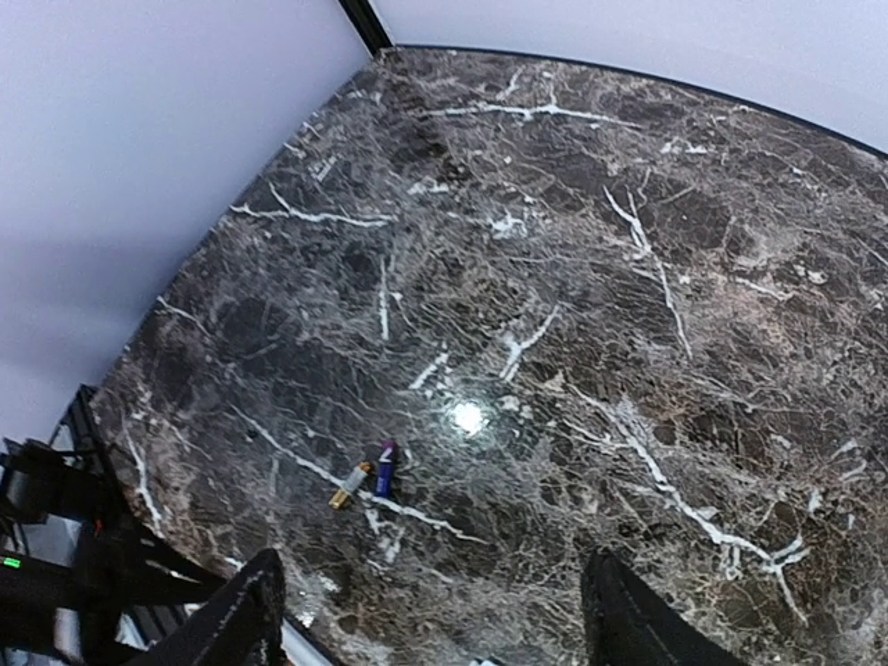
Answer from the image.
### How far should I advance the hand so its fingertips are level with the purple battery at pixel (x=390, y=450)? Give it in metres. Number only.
0.210

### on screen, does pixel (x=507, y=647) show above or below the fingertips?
below

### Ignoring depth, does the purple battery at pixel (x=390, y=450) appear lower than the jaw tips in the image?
no

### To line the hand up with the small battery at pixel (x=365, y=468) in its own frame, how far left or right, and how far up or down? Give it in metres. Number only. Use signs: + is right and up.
[-0.050, -0.151]

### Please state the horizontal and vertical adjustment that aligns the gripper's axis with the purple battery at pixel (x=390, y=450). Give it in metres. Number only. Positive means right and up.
[-0.031, -0.137]

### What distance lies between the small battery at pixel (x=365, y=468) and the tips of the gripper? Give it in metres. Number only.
0.259

